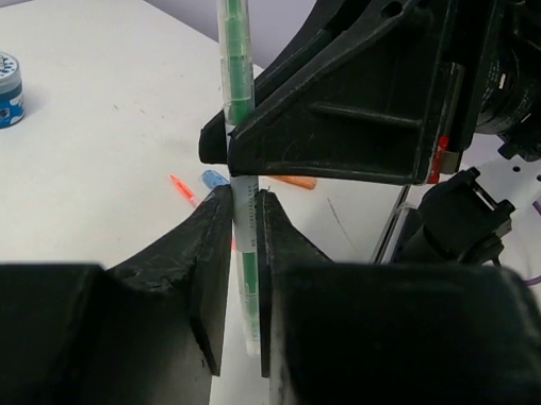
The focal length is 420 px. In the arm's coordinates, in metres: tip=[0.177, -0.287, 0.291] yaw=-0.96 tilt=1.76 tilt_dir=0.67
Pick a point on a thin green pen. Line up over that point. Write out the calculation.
Thin green pen: at (233, 5)
Spot straight below the gripper: (243, 200)
Offset right in the image ≈ -0.020 m
Offset up in the image ≈ 0.017 m
Image right, in the arm's axes = (cos(yaw), sin(yaw)) = (cos(-0.96), sin(-0.96)) = (0.574, -0.819)
Image up, in the arm's axes = (-sin(yaw), cos(yaw)) = (0.819, 0.574)
Move = offset right × image right + offset up × image up = -0.020 × (0.574, -0.819) + 0.017 × (0.819, 0.574) = (0.002, 0.026) m
New position = tip + move = (0.177, -0.287) + (0.002, 0.026) = (0.179, -0.261) m
Length of the move = √(0.002² + 0.026²) = 0.026 m
Already lined up (within 0.02 m)? 0.026 ≥ 0.02, so no
